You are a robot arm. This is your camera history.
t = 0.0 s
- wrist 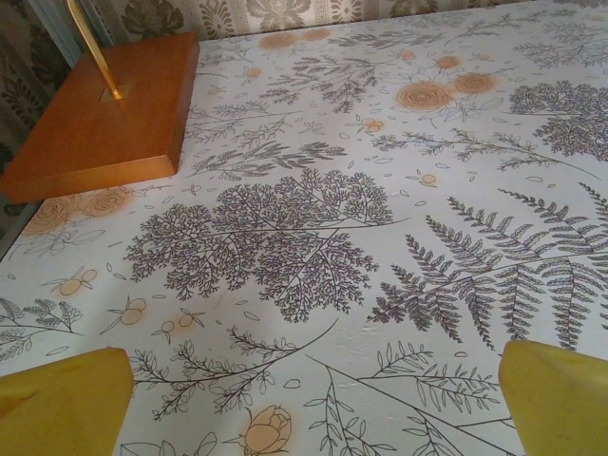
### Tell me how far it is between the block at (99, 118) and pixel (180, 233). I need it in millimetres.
About 143 mm.

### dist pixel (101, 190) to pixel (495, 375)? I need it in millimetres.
About 260 mm.

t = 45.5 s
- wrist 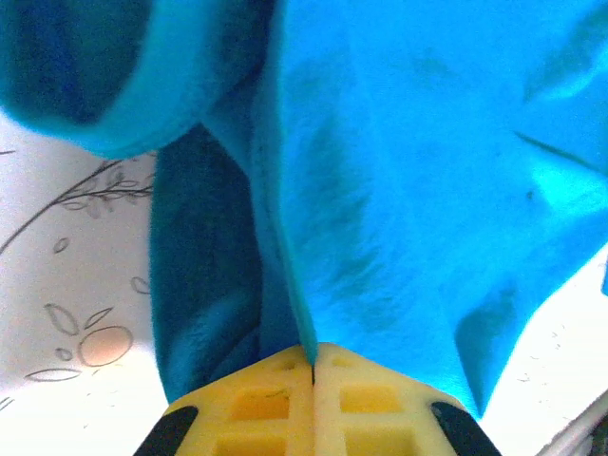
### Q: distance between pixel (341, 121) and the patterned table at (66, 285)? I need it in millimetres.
About 85 mm.

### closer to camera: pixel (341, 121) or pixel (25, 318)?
Pixel (25, 318).

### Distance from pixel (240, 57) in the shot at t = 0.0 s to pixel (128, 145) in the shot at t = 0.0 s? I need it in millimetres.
About 167 mm.

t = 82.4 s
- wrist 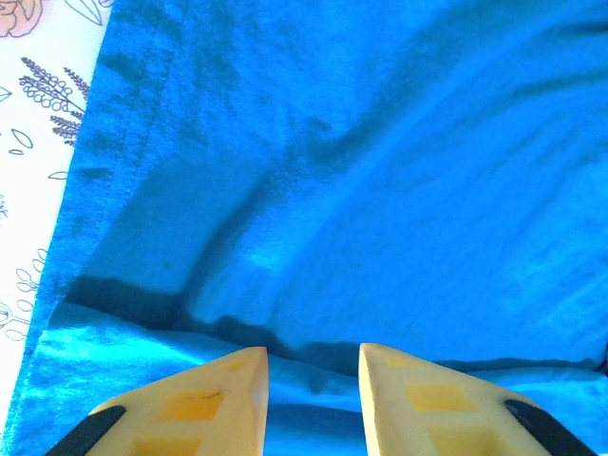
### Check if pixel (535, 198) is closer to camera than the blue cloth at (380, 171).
No.

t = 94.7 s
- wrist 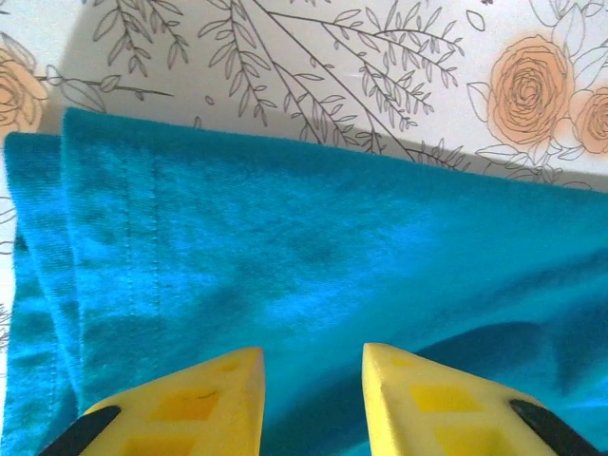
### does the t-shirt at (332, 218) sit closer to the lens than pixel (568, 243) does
Yes.

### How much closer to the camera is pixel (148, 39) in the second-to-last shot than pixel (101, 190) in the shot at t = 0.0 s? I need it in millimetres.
137 mm.

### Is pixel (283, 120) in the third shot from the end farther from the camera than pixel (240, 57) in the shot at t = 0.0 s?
No.

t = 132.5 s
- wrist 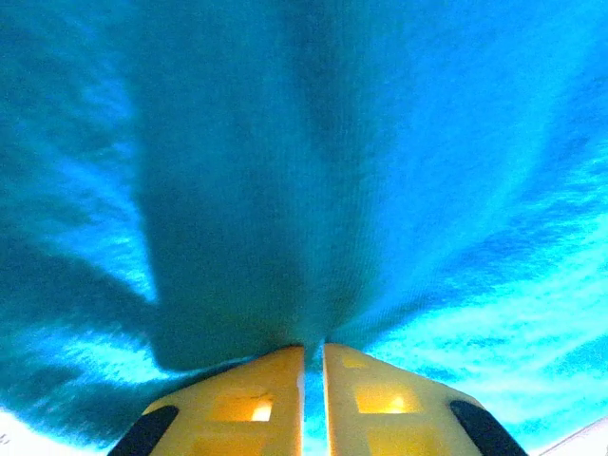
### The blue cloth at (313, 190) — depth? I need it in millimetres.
About 68 mm.

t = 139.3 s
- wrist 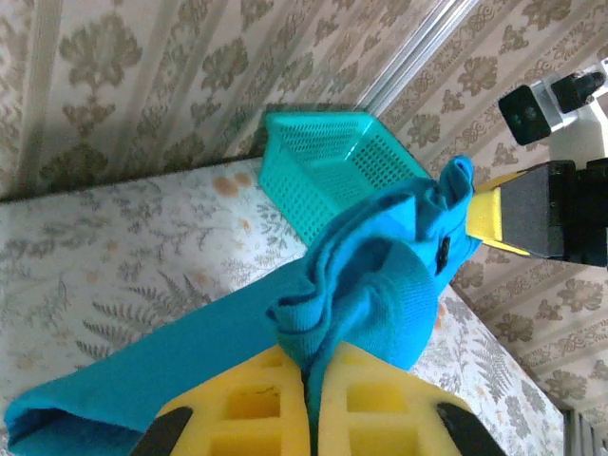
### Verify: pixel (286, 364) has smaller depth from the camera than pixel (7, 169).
Yes.

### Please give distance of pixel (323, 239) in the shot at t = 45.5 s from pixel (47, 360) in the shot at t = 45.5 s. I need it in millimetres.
About 79 mm.

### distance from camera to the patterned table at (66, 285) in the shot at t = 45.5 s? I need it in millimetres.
About 90 mm.

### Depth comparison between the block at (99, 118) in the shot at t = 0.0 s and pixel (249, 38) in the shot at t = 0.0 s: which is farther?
Pixel (249, 38) in the shot at t = 0.0 s.

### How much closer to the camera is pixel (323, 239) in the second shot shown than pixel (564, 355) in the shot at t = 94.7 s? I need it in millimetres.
51 mm.

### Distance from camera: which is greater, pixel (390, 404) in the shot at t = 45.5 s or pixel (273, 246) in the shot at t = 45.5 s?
Pixel (273, 246) in the shot at t = 45.5 s.

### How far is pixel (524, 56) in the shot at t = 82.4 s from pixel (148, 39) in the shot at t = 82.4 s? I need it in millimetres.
About 177 mm.

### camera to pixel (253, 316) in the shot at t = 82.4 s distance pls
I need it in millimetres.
About 159 mm.

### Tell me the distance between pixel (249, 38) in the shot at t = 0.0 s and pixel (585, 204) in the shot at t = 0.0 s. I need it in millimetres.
About 347 mm.

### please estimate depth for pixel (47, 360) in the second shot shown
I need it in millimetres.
About 91 mm.

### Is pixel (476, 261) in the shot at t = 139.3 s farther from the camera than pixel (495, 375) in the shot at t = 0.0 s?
Yes.

